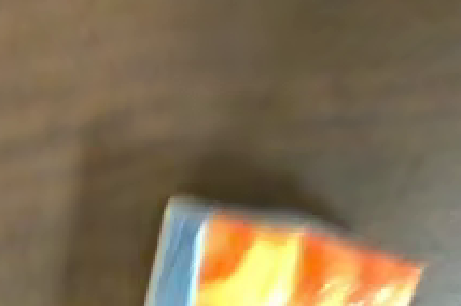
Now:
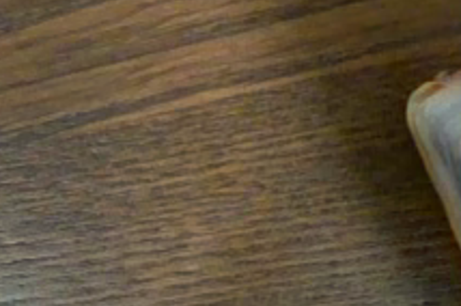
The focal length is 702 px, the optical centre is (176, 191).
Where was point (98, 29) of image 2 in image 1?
out of view
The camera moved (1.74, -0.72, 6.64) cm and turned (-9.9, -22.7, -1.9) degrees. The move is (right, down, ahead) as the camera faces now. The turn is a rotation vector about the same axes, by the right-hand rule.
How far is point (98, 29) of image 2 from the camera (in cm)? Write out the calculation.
Same point in image 1: out of view, so can't triangulate
Depth by eye ≈ 8.5 cm
